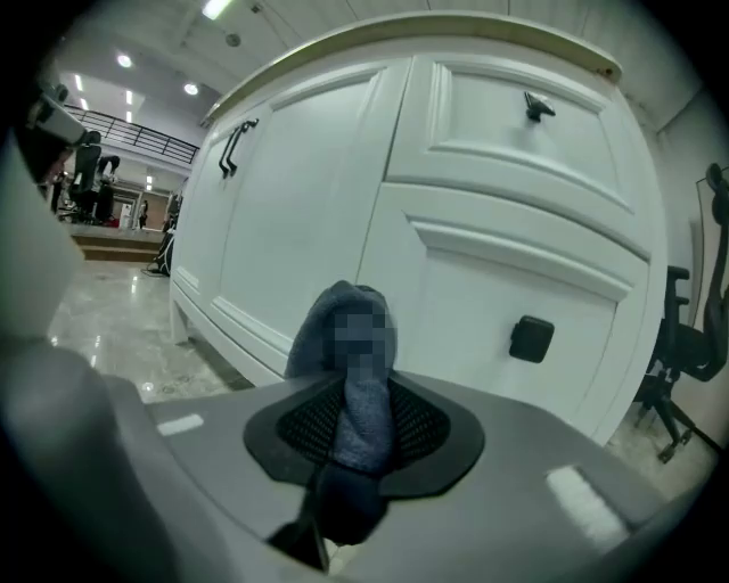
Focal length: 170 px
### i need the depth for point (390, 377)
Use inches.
3.7 inches

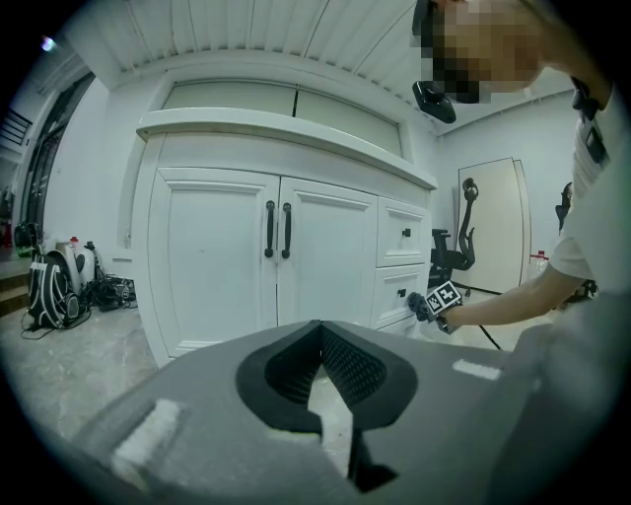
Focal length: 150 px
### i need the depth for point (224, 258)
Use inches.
11.0 inches

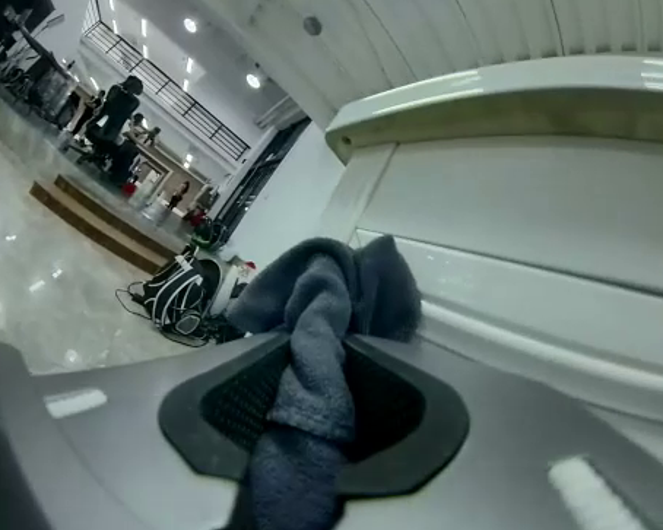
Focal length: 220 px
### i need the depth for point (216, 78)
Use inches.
152.6 inches

